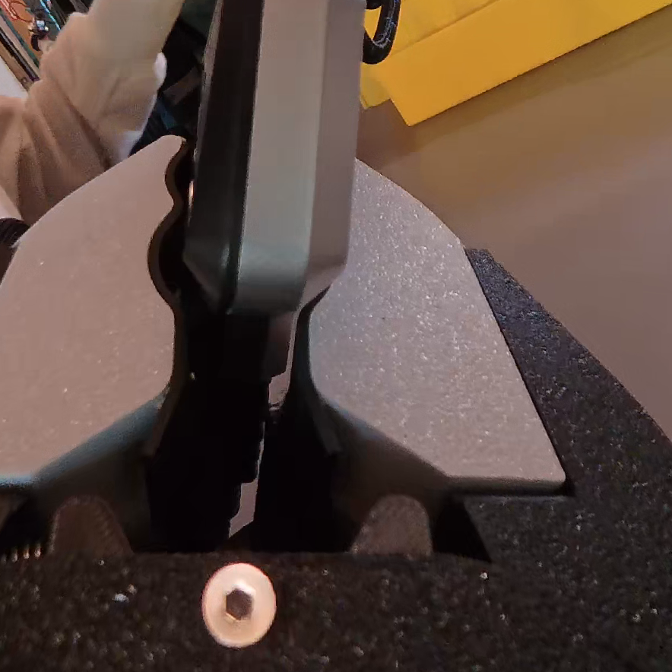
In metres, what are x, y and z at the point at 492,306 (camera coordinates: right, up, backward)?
(0.021, 0.005, -0.090)

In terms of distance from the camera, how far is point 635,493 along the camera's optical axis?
7.4 cm

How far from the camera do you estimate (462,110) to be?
14.69 inches

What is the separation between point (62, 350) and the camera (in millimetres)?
76

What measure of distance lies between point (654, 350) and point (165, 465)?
0.152 m

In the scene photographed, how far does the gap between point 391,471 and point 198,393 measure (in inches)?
1.17

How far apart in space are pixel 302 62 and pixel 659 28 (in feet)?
1.134

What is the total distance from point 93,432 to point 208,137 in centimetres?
3.5

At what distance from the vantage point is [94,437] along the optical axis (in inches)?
2.69

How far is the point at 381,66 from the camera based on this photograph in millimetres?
360

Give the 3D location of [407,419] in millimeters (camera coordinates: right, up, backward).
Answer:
(7, -8, -76)

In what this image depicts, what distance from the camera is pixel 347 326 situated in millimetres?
84

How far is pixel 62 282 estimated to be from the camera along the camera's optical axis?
0.083m

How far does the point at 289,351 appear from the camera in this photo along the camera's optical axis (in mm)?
88

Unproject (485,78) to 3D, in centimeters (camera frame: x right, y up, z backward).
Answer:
(9.2, 15.9, -36.8)

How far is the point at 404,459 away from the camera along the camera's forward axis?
0.072 metres
